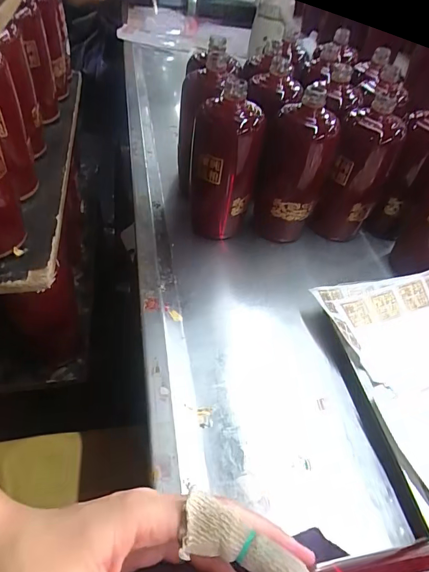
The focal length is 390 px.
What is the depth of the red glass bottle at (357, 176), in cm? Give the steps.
Edges: (386, 94), (336, 241)
True span: about 20.8 cm
Apparent span = sqrt((386 - 336)^2 + (241 - 94)^2) = 155 px
Depth = focal length * true span / apparent span = 390 * 20.8 / 155 = 52.3 cm
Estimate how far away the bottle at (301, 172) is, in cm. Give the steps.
Edges: (323, 85), (264, 238)
True span: about 21.1 cm
Apparent span = sqrt((323 - 264)^2 + (238 - 85)^2) = 164 px
Depth = focal length * true span / apparent span = 390 * 21.1 / 164 = 50.2 cm
